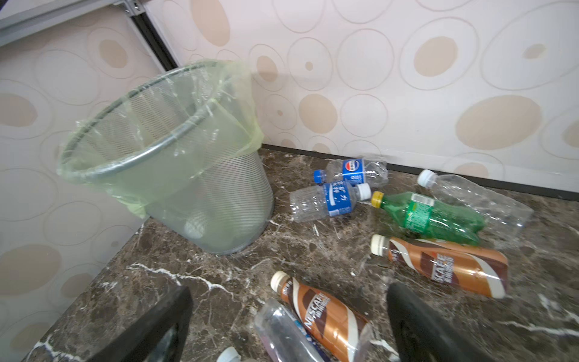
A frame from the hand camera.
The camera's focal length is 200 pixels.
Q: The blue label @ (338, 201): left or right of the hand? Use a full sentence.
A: In the photo, the blue label @ (338, 201) is found to the right of the gripper.
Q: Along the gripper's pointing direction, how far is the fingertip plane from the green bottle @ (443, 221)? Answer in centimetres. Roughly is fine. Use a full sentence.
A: Looking down the gripper's axis, the fingertips are behind the green bottle @ (443, 221) by 19 cm.
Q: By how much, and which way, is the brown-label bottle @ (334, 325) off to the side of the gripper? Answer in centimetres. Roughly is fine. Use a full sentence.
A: The lateral offset of the brown-label bottle @ (334, 325) from the gripper fingertips is 6 cm right.
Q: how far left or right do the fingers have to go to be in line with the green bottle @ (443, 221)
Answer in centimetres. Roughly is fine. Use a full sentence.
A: Centering the tool tip on the green bottle @ (443, 221) calls for a sideways translation of 25 cm right.
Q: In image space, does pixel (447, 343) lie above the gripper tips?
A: No.
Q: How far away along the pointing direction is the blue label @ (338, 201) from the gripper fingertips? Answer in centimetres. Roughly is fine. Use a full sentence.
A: The approach-axis offset between the TCP and the blue label @ (338, 201) is 27 cm.
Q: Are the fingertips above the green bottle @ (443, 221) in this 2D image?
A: No.
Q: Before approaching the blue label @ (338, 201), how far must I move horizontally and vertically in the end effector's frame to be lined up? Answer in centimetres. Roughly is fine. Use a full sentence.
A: The alignment correction needed for the blue label @ (338, 201) in the gripper's frame is 10 cm right and 12 cm down.
